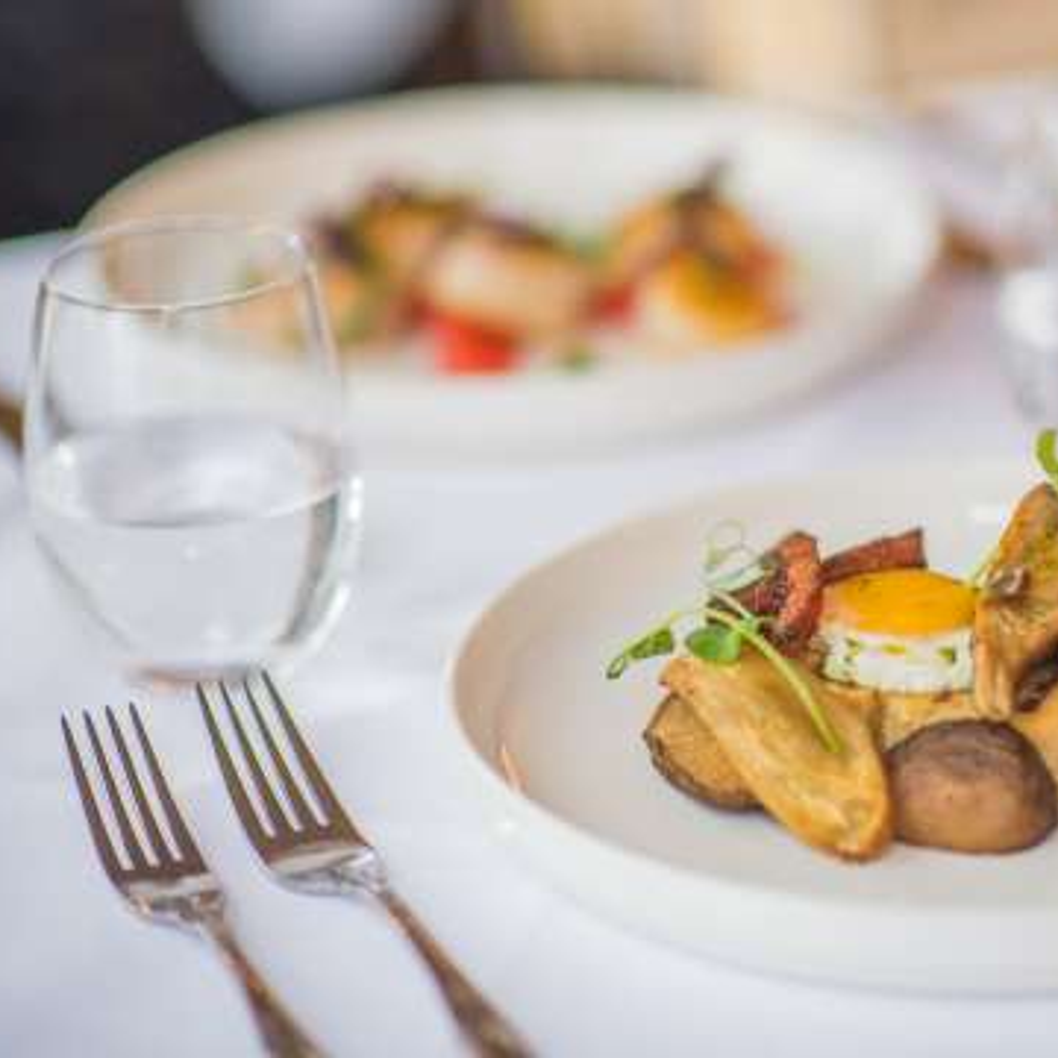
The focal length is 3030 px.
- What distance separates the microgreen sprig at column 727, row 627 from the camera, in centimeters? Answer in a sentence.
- That's 69.7 cm.
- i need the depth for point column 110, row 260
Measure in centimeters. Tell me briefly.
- 82.0 cm or so.
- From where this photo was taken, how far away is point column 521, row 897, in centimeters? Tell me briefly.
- Close to 69.5 cm.
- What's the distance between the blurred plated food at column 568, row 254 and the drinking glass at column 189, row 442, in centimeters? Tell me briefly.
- Around 28.4 cm, point to point.
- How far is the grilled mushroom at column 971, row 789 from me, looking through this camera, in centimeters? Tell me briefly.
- Depth: 66.0 cm.
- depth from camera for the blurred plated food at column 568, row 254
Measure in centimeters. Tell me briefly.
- Close to 108.3 cm.
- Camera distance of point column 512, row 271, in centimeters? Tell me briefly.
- 104.9 cm, roughly.
